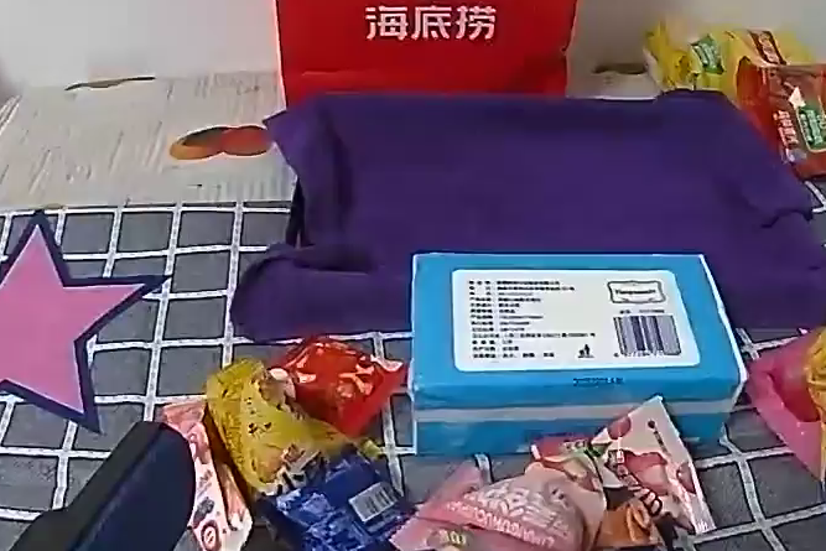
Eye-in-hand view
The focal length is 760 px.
the light-blue cardboard box at (526, 344) longest dimension:
15.6 cm
distance camera to the pink star at (17, 333):
38.3 cm
estimated 3D distance, the light-blue cardboard box at (526, 344) to the pink star at (17, 333):
30.5 cm
